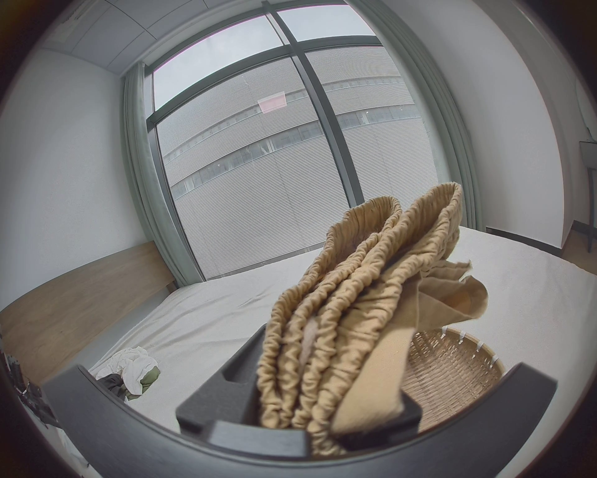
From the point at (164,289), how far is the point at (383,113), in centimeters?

222.2 centimetres

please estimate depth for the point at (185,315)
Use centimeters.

67.1 centimetres

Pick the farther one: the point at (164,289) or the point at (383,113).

the point at (164,289)

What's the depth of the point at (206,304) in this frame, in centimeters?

73.7 centimetres

